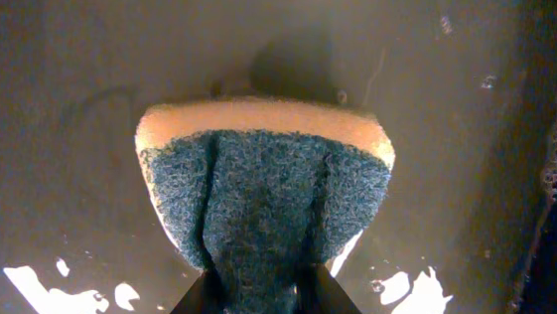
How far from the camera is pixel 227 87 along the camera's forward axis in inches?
3.20

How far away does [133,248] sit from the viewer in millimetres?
91

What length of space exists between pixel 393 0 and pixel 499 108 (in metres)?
0.039

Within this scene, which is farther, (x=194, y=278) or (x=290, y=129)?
(x=194, y=278)

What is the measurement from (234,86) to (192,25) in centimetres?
1.8

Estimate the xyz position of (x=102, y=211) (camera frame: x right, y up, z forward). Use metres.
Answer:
(-0.049, -0.015, 0.088)

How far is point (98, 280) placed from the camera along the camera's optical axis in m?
0.093

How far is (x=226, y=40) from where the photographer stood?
0.079 m

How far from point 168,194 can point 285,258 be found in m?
0.033

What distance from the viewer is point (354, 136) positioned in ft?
0.248

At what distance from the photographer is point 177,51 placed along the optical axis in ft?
0.259

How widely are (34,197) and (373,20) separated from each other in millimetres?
102

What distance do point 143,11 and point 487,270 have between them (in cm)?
11.7

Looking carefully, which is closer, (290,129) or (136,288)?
(290,129)

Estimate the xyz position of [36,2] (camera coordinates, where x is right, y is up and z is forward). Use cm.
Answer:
(-5.9, 3.8, 7.5)

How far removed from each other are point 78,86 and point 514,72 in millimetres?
110

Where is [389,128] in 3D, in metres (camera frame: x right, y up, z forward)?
(0.029, 0.007, 0.085)

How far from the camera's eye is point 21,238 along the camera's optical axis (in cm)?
8.9

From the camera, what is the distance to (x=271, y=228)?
7.8 centimetres

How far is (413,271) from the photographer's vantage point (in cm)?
9.4
